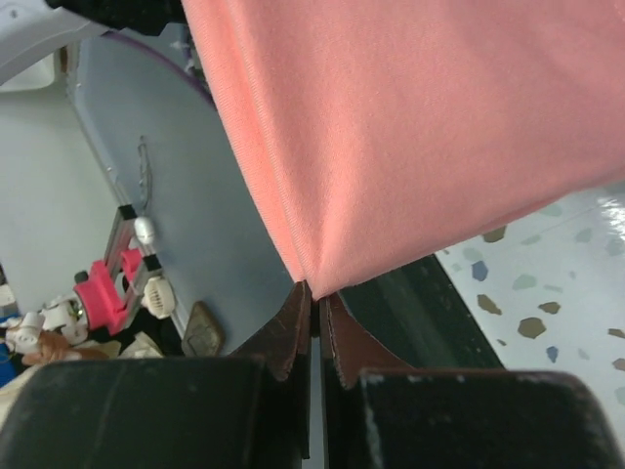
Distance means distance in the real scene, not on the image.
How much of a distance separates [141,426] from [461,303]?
0.287m

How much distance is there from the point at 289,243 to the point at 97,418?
0.101m

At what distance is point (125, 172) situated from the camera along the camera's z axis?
0.696 metres

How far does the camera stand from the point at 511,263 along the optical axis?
0.837ft

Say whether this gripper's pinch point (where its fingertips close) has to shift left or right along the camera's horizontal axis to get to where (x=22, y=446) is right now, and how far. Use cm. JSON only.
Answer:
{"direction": "left", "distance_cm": 2.1}

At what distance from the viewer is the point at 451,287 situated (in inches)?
11.46

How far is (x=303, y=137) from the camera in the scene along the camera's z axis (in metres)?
0.121

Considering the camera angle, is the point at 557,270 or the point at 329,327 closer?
the point at 329,327

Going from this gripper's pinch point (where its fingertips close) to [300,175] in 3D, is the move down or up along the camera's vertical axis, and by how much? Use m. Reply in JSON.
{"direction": "up", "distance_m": 0.038}

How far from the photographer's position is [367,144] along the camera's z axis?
0.406 feet

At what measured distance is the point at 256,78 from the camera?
4.62 inches

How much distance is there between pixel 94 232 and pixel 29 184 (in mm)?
326

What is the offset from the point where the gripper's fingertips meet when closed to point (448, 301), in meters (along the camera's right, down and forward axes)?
(0.100, 0.029, 0.146)

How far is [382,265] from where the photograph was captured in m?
0.128

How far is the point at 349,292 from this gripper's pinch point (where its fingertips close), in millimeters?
220

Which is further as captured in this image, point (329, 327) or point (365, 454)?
point (329, 327)

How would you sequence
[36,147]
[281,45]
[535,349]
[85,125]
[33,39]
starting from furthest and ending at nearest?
[36,147], [85,125], [33,39], [535,349], [281,45]

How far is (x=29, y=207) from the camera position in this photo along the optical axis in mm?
1695

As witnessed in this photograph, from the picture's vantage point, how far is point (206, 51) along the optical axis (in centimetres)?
11.9

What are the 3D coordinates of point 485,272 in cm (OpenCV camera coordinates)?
(11.7, 2.2, 27.0)

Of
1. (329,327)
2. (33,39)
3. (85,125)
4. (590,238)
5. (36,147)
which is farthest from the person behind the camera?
(36,147)

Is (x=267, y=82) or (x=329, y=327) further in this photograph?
(x=267, y=82)

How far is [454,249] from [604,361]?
112 mm

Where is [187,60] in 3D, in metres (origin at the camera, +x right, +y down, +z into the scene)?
(-0.154, -0.210, 0.445)

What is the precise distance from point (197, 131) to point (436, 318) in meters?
0.359

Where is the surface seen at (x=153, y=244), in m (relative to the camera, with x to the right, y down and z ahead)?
(-0.306, 0.008, 0.704)

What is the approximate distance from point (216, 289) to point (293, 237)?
47.7 cm
